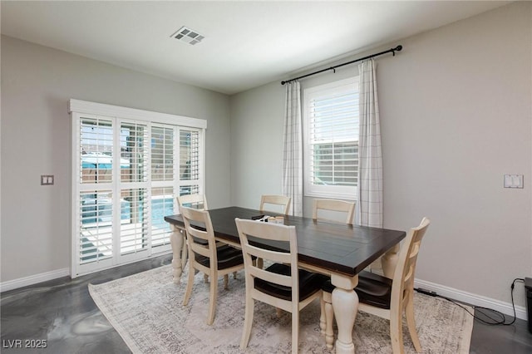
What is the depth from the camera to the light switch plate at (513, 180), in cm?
209.3
